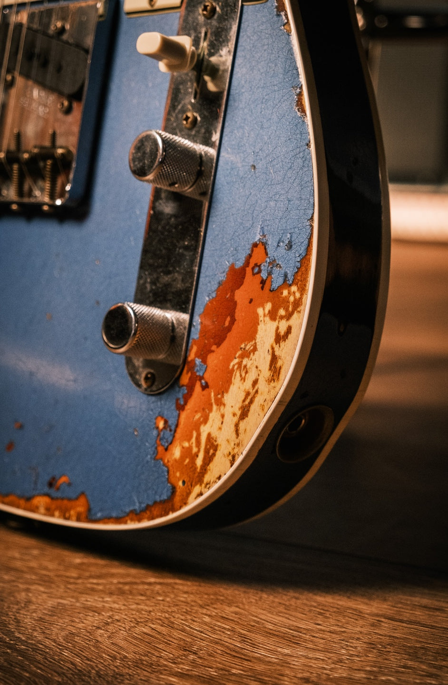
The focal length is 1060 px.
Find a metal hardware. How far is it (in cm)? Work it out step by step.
Position in the image: (172, 163)
Endpoints: (131, 147), (211, 177)
Span in the image = √((211 - 131)² + (177 - 147)²) = 85 px
Actual span ≈ 2.5 cm
Depth = focal length · actual span / span in the image = 1060 · 2.5 / 85 = 31.2 cm
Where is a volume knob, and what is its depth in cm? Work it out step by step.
Position in the image: (145, 332)
Endpoints: (102, 324), (183, 339)
Span in the image = √((183 - 102)² + (339 - 324)²) = 82 px
Actual span ≈ 2.4 cm
Depth = focal length · actual span / span in the image = 1060 · 2.4 / 82 = 31.0 cm
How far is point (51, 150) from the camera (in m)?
0.37
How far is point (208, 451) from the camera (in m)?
0.30
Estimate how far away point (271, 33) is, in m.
0.31
